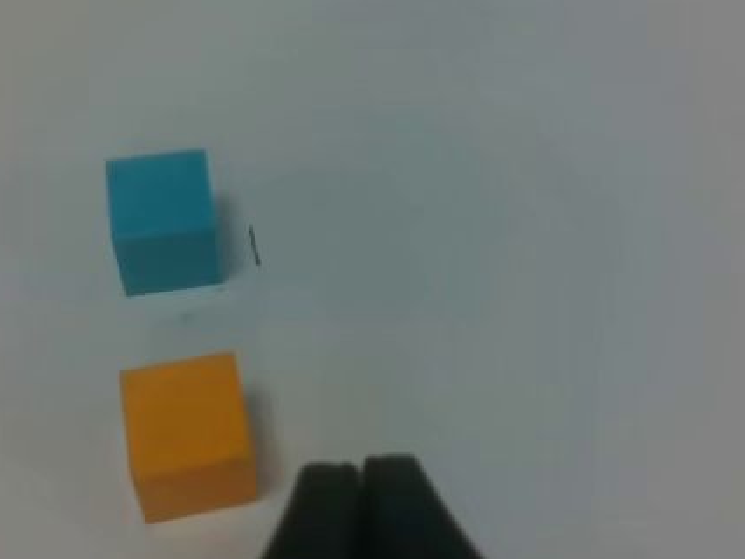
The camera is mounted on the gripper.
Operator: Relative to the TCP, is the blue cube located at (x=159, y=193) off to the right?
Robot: no
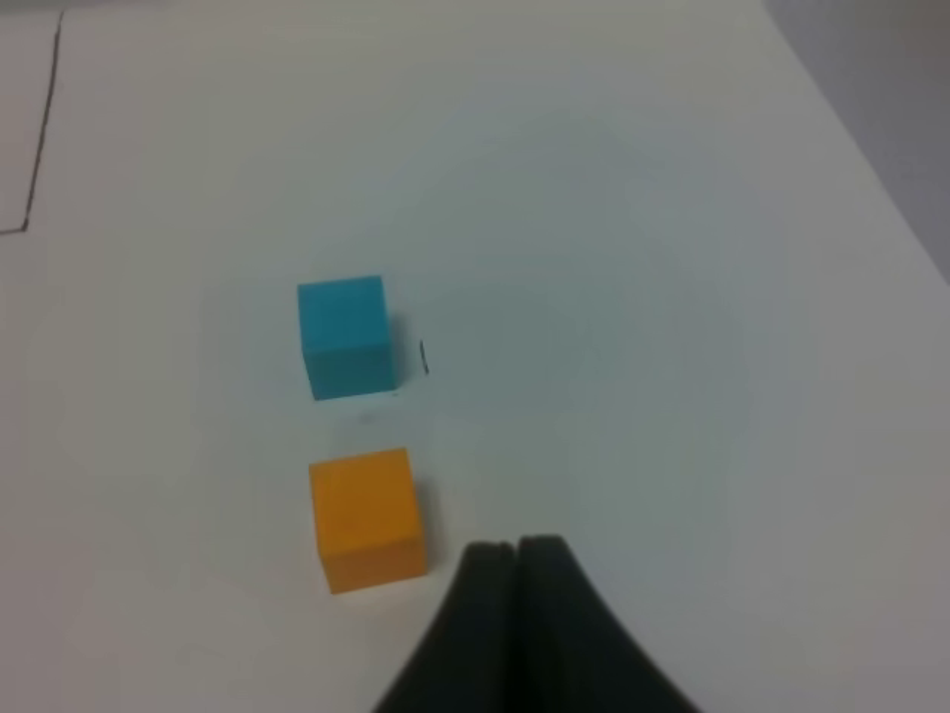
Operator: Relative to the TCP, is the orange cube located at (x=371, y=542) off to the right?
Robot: no
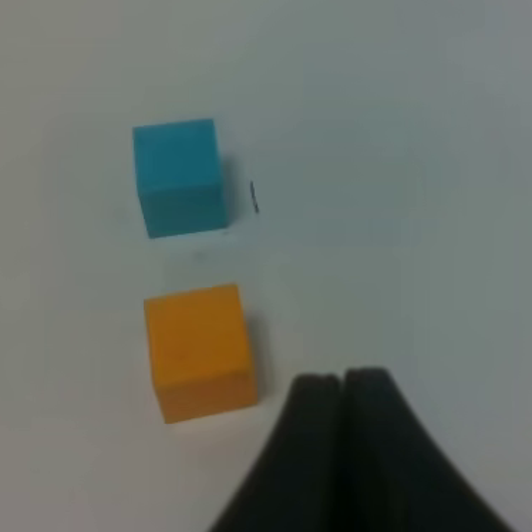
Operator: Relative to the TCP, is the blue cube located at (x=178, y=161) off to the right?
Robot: no
